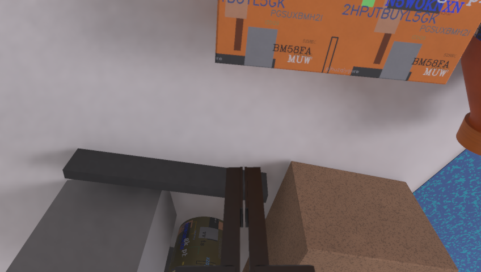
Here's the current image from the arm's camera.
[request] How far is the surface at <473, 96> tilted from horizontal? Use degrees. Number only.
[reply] 88
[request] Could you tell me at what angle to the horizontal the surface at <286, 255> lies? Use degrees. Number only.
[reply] 90
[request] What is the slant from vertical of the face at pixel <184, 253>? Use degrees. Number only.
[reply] 1
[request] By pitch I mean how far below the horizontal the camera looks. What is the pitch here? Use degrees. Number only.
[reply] 53
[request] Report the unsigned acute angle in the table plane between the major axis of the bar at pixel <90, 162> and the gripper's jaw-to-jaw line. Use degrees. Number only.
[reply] 10
